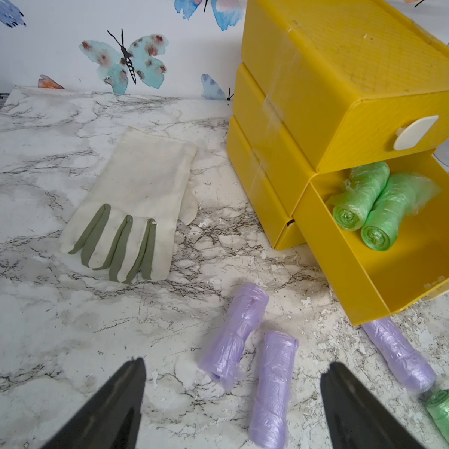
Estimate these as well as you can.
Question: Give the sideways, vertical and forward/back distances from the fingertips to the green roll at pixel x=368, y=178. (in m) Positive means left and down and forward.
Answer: (-0.165, -0.002, +0.232)

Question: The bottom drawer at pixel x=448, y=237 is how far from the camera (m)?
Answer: 0.320

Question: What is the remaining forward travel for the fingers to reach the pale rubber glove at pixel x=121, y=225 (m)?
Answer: 0.250

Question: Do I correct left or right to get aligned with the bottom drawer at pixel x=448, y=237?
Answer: right

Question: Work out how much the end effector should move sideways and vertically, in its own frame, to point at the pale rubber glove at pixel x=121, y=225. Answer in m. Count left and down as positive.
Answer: (+0.151, +0.065)

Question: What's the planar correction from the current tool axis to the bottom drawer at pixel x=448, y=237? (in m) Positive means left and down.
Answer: (-0.276, +0.065)

